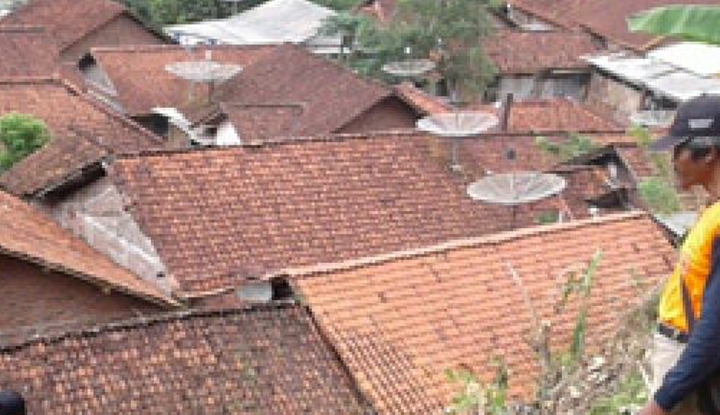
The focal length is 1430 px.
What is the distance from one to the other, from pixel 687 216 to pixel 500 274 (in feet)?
6.87

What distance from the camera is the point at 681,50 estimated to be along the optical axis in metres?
35.9

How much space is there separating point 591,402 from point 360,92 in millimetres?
20515

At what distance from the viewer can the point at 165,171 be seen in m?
19.2

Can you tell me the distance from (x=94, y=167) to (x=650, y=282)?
24.4 ft

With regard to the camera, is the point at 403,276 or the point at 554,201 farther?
the point at 554,201

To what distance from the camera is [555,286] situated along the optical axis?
16.1 metres

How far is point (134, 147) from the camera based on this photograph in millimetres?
26398

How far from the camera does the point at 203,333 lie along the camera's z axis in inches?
554

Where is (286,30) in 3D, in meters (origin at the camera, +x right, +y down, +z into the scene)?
(-2.00, -4.81, 39.01)

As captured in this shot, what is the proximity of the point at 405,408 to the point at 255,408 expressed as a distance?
4.85ft

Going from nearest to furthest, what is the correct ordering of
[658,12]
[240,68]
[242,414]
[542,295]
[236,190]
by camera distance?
[658,12], [242,414], [542,295], [236,190], [240,68]

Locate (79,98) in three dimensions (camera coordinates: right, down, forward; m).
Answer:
(-5.92, -2.32, 29.87)

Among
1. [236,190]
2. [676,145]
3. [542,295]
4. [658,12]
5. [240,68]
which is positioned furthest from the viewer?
[240,68]

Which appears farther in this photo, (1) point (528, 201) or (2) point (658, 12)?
(1) point (528, 201)

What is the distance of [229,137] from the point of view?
95.2 ft

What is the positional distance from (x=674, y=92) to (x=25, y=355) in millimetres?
23144

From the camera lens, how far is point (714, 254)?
447 centimetres

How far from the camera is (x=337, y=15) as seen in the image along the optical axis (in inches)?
1517

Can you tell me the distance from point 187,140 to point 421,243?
465 inches

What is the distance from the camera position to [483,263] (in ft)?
53.5

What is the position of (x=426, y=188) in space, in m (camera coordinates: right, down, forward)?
(0.96, -0.27, 21.29)

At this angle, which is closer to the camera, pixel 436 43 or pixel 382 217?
pixel 382 217
